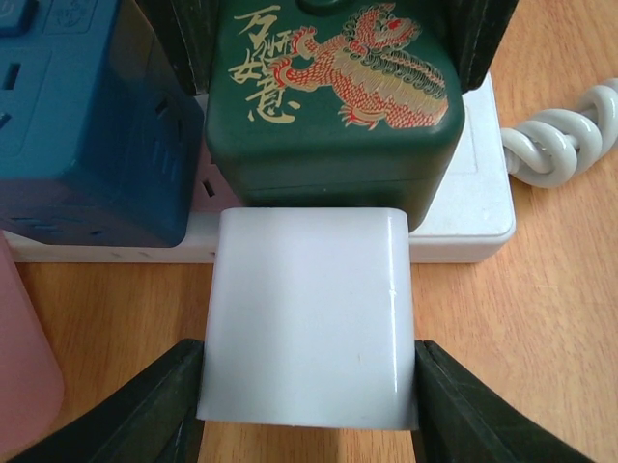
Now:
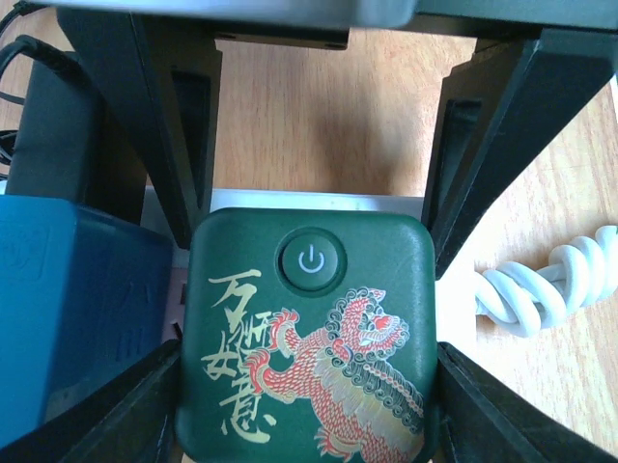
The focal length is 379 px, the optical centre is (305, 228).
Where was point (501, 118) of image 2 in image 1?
out of view
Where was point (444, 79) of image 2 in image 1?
out of view
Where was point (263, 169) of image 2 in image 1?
hidden
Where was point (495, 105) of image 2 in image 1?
out of view
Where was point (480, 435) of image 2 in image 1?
on the gripper
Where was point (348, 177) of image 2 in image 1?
hidden
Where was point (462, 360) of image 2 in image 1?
on the gripper
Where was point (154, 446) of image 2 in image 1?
on the gripper
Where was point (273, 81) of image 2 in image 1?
hidden
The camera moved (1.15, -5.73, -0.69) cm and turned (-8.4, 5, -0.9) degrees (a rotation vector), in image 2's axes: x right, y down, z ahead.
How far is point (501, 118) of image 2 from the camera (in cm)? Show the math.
Same point in image 1: out of view, so can't triangulate
Depth by eye ≈ 9.1 cm
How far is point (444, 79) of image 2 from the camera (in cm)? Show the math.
Same point in image 1: out of view, so can't triangulate
Depth by eye ≈ 13.9 cm
